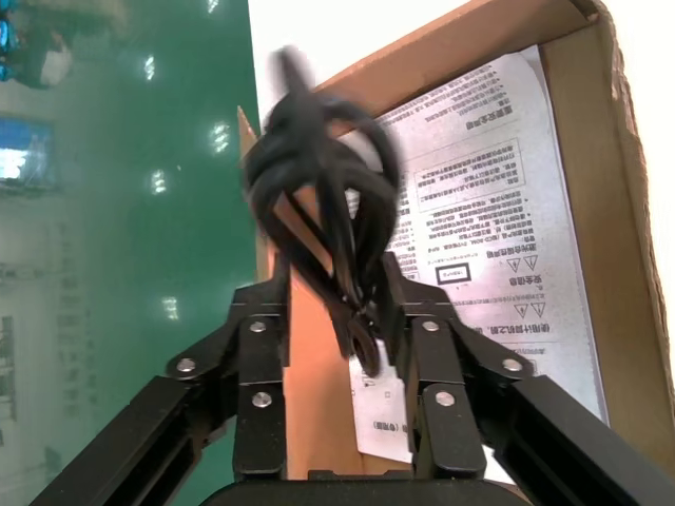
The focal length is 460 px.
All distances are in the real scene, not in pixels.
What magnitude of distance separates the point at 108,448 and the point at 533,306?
189mm

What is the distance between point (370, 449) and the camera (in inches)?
11.28

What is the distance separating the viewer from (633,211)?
191 mm

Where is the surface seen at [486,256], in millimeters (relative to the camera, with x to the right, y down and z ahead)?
(73, 2, 230)

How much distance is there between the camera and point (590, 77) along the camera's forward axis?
0.199 meters

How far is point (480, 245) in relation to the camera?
0.232 metres

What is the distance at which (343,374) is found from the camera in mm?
294

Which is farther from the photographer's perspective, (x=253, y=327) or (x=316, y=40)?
(x=316, y=40)

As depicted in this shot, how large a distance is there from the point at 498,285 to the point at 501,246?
19 mm

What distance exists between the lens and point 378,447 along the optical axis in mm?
282

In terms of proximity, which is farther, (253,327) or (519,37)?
(519,37)

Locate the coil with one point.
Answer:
[324, 179]

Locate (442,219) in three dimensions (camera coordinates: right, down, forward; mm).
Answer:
(55, -17, 245)

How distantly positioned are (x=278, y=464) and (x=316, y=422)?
0.692 feet

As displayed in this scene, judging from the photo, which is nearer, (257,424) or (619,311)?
(257,424)

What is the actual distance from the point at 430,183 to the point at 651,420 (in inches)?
5.57

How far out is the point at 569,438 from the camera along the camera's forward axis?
0.087 m

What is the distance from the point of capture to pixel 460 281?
0.239m
